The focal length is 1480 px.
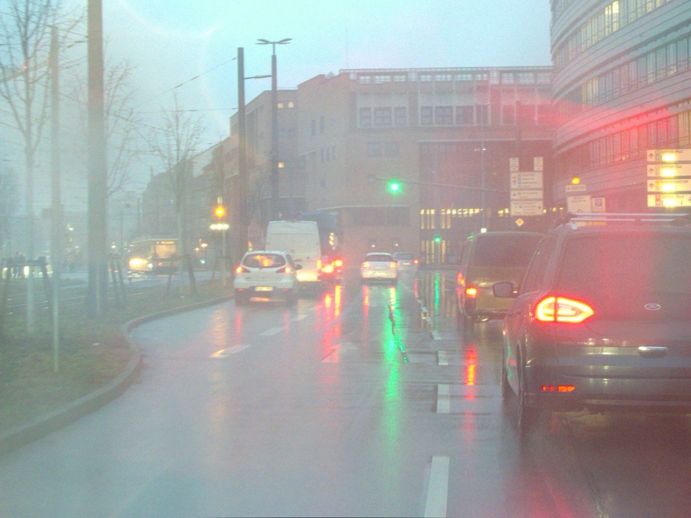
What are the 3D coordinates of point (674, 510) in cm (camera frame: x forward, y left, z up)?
(1060, -235, -178)

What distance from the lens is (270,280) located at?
4157 centimetres

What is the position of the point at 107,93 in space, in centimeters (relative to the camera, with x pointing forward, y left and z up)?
(2999, 484, 334)

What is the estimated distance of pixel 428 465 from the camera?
10.8 m

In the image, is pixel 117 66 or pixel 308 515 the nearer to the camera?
pixel 308 515

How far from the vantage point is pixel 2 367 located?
1785cm

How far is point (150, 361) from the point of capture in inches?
692

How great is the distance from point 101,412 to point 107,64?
18003mm

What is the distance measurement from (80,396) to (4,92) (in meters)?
8.99

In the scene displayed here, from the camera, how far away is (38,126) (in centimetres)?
2139

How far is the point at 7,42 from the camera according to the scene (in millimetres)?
21050

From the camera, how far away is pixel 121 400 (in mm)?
13997

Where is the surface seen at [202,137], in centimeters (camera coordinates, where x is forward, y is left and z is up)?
(4416, 428, 363)

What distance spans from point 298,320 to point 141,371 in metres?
25.4

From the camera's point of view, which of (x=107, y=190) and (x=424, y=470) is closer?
(x=424, y=470)

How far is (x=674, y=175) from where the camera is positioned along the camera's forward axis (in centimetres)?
5604

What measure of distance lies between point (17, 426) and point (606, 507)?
4479mm

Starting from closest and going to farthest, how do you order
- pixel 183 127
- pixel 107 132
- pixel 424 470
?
pixel 424 470 < pixel 107 132 < pixel 183 127

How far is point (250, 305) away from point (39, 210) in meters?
20.2

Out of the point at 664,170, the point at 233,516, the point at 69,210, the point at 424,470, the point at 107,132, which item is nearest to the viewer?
the point at 233,516

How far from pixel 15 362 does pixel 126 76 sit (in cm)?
1579

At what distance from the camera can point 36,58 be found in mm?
21436

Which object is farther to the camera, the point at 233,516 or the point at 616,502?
the point at 616,502
